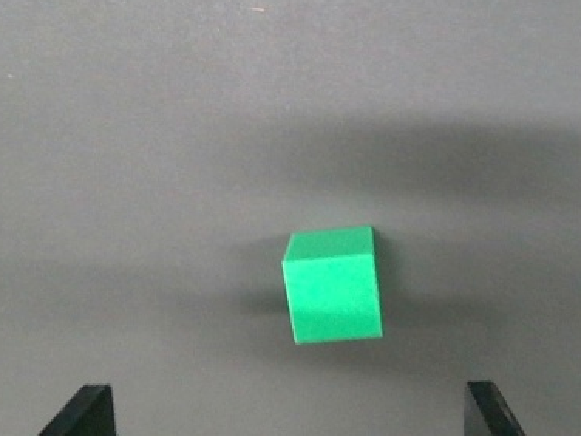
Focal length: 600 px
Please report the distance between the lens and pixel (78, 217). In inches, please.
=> approx. 10.6 inches
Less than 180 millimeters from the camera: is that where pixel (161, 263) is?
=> no
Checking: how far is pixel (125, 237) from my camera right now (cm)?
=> approx. 27.0 centimeters
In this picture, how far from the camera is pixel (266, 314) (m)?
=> approx. 0.273 meters
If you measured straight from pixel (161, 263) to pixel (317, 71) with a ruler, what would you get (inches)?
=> approx. 4.3 inches
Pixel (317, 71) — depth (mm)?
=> approx. 239 millimeters
